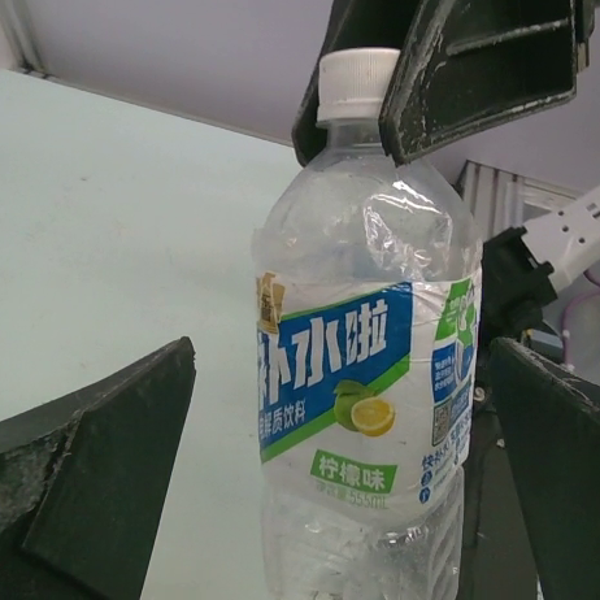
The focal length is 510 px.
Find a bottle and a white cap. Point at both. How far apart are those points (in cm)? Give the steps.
Bottle: at (365, 250), depth: about 13.8 cm
White cap: at (355, 77), depth: about 14.6 cm
Offset across the image: about 5.1 cm
Depth offset = 14.6 - 13.8 = 0.8 cm
Distance = sqrt(offset across the image^2 + depth offset^2) = sqrt(5.1^2 + 0.8^2) = 5.2 cm
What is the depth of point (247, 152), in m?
0.75
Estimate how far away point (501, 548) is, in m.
0.46
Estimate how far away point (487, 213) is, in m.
0.73
